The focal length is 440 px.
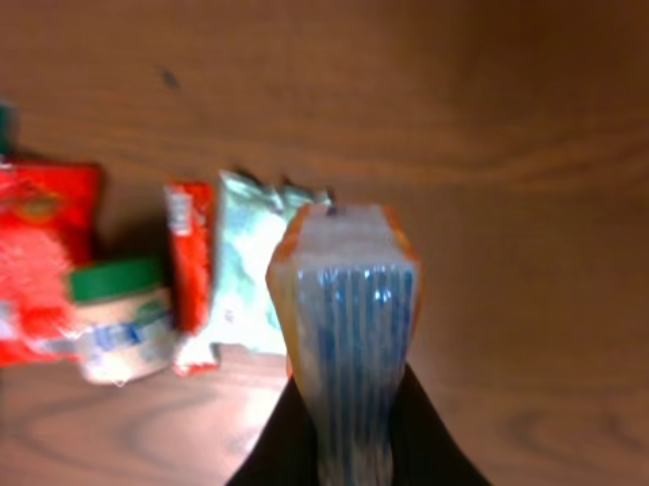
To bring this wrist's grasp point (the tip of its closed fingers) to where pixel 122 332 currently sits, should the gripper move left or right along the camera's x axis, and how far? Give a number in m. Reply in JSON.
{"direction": "left", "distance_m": 0.143}

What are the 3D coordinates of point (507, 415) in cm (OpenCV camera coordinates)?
(15.2, 14.3, 35.6)

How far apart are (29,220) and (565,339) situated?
42.6 cm

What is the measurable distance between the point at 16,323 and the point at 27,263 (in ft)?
0.171

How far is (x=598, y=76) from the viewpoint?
323mm

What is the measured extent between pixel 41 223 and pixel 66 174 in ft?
0.142

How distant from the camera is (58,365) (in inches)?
15.02

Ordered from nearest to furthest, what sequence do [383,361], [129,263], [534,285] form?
[383,361]
[129,263]
[534,285]

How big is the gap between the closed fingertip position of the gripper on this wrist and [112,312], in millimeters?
258

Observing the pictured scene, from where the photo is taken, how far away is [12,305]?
346 mm

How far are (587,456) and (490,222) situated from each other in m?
0.216

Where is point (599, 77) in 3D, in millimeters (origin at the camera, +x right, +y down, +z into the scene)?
(210, -127, 323)

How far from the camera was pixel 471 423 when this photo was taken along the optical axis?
35.9cm

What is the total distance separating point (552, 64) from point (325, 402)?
1.138ft

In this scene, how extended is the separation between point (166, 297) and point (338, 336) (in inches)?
11.58

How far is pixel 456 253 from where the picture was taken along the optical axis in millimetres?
346

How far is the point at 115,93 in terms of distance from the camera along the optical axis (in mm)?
354

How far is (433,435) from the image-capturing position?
0.064 meters

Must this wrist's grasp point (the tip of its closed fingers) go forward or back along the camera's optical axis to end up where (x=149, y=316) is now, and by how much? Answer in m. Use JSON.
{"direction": "forward", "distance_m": 0.223}

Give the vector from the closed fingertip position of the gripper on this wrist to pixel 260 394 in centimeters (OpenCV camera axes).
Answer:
(-5.7, 9.3, 27.6)

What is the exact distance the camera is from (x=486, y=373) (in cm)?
35.4

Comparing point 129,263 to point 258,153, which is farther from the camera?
point 258,153

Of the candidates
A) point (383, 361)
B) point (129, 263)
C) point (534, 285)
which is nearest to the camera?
point (383, 361)

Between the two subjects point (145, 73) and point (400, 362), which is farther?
point (145, 73)

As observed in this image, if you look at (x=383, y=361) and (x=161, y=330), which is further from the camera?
(x=161, y=330)

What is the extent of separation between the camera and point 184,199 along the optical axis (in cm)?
35.0

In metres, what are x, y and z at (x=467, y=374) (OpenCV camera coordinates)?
(0.118, 0.108, 0.355)
